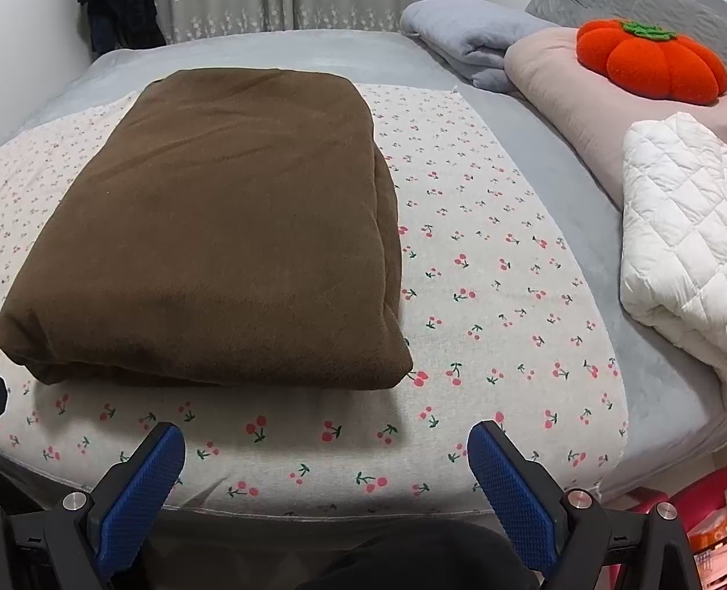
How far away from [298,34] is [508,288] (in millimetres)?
1342

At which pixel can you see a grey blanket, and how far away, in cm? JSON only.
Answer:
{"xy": [464, 39], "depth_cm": 71.5}

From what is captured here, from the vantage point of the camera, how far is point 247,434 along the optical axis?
20.3cm

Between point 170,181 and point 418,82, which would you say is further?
point 418,82

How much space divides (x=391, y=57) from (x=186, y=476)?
3.558 feet

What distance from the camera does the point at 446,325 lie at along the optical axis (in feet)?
0.89

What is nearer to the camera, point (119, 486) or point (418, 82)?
point (119, 486)

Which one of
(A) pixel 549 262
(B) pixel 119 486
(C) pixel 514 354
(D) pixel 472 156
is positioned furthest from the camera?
(D) pixel 472 156

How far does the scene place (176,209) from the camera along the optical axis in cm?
19.8

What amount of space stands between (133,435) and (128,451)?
0.01 m

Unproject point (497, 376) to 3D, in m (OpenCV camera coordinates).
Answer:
(0.099, 0.058, 0.244)

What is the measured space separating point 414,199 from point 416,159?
0.10 metres

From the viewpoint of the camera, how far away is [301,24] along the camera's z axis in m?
1.83

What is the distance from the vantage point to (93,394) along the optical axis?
0.650 feet

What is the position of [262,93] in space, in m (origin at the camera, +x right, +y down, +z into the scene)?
(-0.090, -0.194, 0.291)

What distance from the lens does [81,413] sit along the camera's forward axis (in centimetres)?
18.8

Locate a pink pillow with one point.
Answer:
(615,97)

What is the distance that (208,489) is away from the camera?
0.18 meters

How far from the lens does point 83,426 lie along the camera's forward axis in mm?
184

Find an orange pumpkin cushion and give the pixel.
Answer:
(650, 62)
